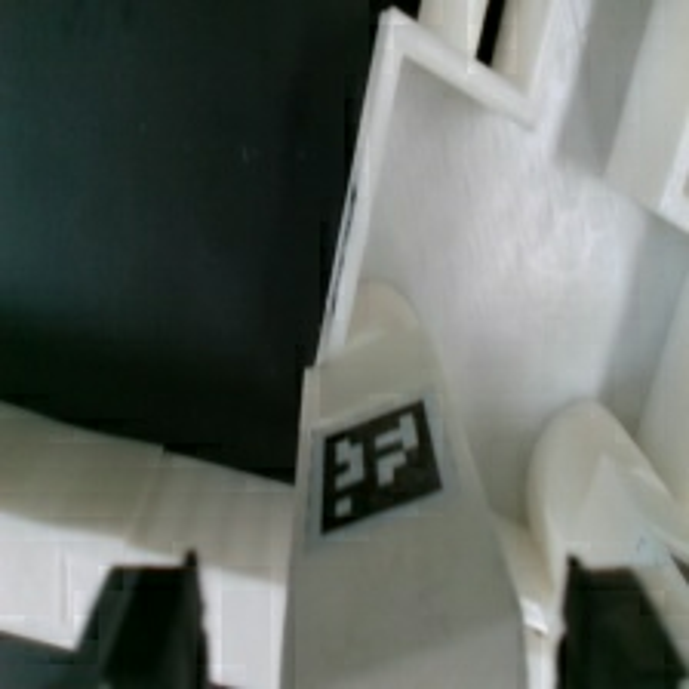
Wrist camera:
Prompt: Not the pixel distance, the real one: how far is pixel (413, 204) from pixel (459, 444)?
Response: 6 centimetres.

Prompt: How far off is pixel (216, 450) from whoever took this picture?
Response: 15 centimetres.

Prompt: What's the depth to pixel (459, 444)?
Response: 8 centimetres.

Prompt: Depth estimate for pixel (413, 204), please.
Response: 14 centimetres.

Prompt: Can you tell how far pixel (413, 290) is from the camera?
Response: 14 centimetres.

